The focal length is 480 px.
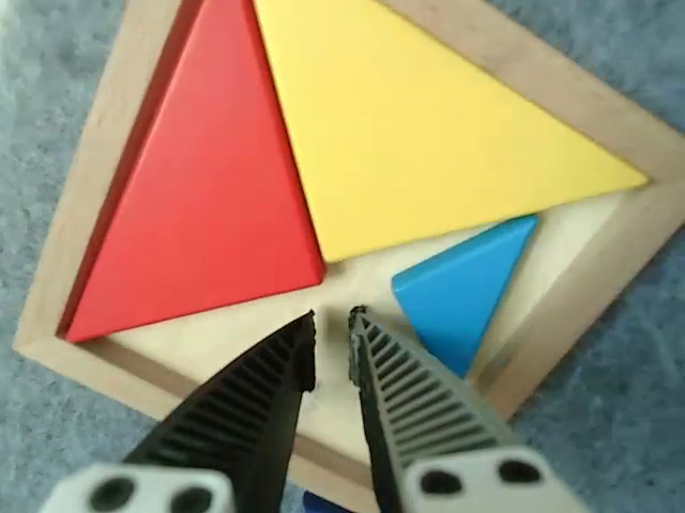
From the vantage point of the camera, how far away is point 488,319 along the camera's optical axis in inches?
4.37

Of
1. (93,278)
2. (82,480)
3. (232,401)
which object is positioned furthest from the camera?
(93,278)

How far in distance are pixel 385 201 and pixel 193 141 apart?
4.3cm

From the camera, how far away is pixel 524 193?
0.100 meters

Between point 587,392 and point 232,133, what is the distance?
0.358ft

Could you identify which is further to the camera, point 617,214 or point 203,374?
point 203,374

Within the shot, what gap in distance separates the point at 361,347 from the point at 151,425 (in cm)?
7.5

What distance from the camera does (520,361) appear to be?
11.7cm

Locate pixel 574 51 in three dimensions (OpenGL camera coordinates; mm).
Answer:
(48, 42, -99)

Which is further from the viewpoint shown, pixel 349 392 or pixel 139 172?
pixel 349 392

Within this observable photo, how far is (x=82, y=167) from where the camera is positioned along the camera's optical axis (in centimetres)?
10.8

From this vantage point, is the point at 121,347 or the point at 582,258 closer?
the point at 582,258

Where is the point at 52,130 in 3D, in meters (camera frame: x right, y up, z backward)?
(-0.068, 0.030, -0.114)

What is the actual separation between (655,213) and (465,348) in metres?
0.049

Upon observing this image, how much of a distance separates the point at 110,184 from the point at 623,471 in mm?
153

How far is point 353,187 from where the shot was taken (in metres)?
0.102

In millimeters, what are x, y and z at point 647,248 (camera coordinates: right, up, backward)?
(65, 2, -104)

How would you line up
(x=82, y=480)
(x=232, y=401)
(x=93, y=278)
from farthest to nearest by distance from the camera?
(x=93, y=278) > (x=232, y=401) > (x=82, y=480)

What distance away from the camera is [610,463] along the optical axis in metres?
0.134

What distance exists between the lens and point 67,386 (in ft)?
0.461

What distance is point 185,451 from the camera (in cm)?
8.3

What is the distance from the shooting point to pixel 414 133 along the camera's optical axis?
9.8 centimetres

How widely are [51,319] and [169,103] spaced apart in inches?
2.50
